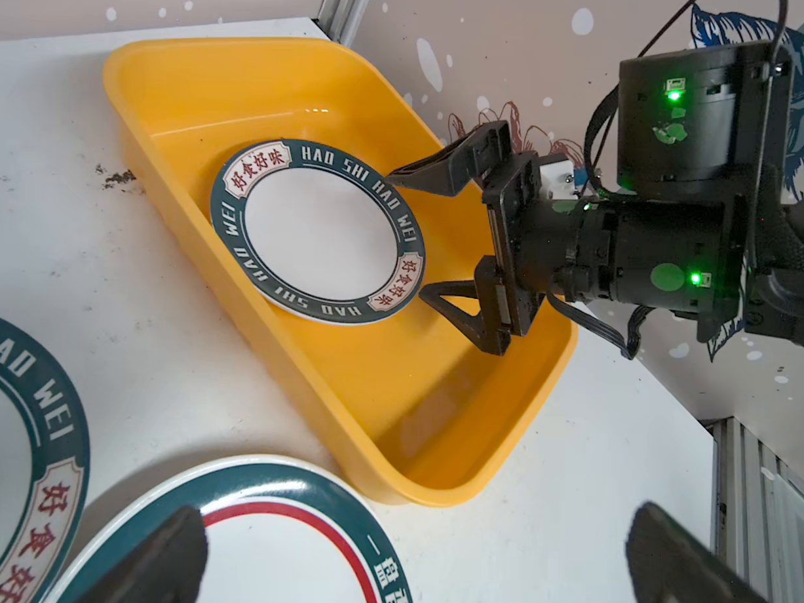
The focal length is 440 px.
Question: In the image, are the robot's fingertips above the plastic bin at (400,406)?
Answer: No.

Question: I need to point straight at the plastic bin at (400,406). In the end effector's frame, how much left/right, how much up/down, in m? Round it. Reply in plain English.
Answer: In the gripper frame, pointing the fingers straight at the plastic bin at (400,406) calls for a shift of 0.01 meters to the left and 0.15 meters down.

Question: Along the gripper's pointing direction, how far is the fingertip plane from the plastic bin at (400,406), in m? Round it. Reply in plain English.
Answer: Projected onto the approach axis, the distance from the fingertips to the plastic bin at (400,406) comes to 0.19 meters.

